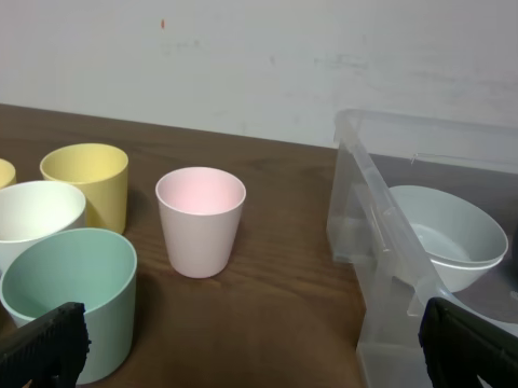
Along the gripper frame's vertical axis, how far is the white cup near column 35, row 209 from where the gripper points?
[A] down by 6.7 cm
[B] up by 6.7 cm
A
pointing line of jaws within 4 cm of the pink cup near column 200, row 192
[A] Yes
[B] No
B
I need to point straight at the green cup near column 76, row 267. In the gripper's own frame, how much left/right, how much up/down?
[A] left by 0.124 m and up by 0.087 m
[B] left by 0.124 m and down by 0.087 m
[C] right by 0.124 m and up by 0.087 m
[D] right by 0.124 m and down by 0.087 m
B
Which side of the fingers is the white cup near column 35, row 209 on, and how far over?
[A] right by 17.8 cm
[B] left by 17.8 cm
B
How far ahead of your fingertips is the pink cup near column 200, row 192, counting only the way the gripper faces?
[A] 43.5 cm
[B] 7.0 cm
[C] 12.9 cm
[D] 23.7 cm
D
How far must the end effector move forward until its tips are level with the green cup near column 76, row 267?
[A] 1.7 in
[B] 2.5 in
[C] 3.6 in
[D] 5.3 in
D
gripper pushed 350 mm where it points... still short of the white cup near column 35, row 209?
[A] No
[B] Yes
A
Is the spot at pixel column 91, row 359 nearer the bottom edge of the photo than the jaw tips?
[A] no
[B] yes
B
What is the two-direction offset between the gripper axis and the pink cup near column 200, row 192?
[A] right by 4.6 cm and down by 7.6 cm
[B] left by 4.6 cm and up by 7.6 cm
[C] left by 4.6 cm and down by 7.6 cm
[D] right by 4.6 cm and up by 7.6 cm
C
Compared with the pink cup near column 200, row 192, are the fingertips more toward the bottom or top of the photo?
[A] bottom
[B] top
A
